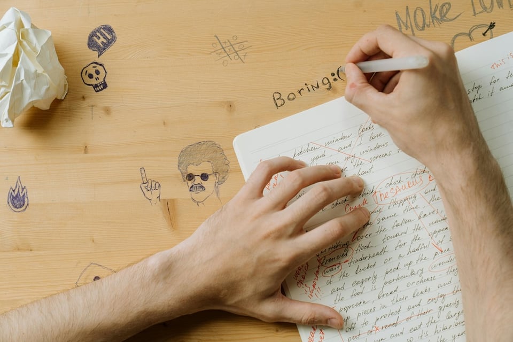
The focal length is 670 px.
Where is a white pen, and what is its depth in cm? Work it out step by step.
Position in the image: (391, 64)
Edge pixels: (339, 69), (428, 61)
Span in the image = √((428 - 339)² + (69 - 61)²) = 89 px
True span ≈ 8.0 cm
Depth = focal length · true span / span in the image = 670 · 8.0 / 89 = 60.2 cm
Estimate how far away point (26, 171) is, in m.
0.682
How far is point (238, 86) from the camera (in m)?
0.681
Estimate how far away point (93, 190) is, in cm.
67.3
